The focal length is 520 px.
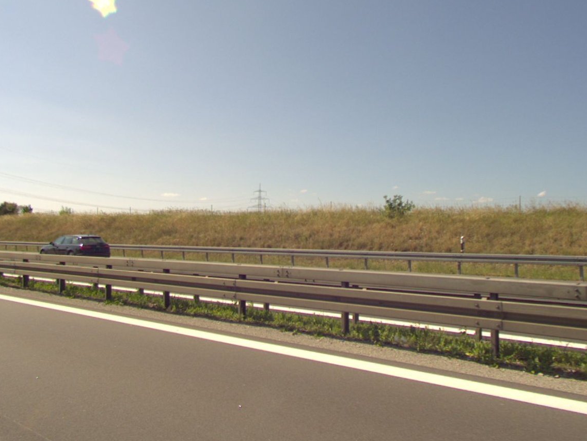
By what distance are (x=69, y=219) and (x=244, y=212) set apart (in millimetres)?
21221

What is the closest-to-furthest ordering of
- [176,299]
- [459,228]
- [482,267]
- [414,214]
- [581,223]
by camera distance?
[176,299] → [482,267] → [581,223] → [459,228] → [414,214]

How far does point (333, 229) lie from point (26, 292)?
18.5 m

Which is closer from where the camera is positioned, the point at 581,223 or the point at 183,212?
the point at 581,223

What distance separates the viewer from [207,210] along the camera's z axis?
3898cm

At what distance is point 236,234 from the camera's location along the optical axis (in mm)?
32444

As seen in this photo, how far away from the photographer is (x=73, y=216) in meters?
50.0

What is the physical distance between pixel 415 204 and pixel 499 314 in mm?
25105

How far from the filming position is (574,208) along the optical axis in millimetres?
24169

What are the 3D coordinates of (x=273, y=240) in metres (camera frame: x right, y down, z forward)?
(-1.16, 1.10, 29.80)

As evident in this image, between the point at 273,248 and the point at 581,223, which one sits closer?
the point at 581,223

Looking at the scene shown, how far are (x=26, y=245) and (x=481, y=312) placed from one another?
42853 millimetres

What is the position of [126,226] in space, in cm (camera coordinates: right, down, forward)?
(-1364, 51, 4130)

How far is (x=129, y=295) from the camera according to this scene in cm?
1227

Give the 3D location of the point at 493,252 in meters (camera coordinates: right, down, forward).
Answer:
(8.33, 1.29, 22.03)

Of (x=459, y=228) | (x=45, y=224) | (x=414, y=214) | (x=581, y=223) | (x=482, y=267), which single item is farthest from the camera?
(x=45, y=224)

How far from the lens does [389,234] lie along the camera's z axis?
26.1 meters

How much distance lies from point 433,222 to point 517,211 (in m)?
4.49

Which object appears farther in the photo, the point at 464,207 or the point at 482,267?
the point at 464,207

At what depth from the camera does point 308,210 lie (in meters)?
35.3

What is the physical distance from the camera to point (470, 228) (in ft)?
79.8

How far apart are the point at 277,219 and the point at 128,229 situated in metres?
13.6

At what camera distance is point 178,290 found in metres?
8.92
